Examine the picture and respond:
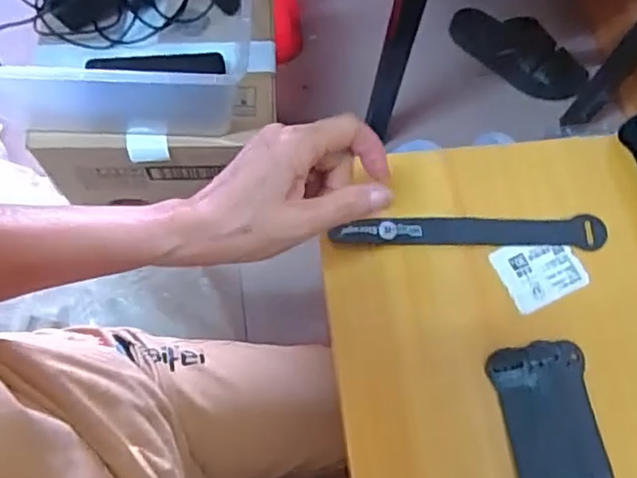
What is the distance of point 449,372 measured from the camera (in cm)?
42.0

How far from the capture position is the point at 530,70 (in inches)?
43.64

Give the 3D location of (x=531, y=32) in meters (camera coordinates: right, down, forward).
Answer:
(0.385, -0.373, 1.123)

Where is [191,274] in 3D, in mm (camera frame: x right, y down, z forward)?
(-179, 50, 871)

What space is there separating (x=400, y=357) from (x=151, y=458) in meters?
0.177

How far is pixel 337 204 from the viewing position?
0.332m

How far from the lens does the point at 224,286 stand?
901 mm

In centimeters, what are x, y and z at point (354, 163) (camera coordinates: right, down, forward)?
(2.1, -4.4, 36.5)

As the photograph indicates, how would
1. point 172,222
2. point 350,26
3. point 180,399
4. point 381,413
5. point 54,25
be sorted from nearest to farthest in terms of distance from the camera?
point 172,222 < point 381,413 < point 180,399 < point 54,25 < point 350,26

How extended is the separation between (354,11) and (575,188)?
894 millimetres

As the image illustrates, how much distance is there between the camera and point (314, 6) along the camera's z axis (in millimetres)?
1242

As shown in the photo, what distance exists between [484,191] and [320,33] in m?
0.919

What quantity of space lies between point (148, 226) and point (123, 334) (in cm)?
21.2

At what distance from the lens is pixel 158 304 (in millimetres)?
863

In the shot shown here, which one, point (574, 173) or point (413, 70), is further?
point (413, 70)

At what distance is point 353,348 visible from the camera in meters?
0.431

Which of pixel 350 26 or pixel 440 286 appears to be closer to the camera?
pixel 440 286

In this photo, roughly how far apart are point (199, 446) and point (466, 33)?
36.33 inches

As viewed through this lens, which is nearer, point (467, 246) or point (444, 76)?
point (467, 246)

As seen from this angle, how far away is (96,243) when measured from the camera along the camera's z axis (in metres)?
0.342

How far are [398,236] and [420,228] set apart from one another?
1.7cm

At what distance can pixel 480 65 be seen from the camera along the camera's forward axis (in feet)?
3.707

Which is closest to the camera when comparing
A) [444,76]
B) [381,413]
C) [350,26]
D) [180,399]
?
[381,413]
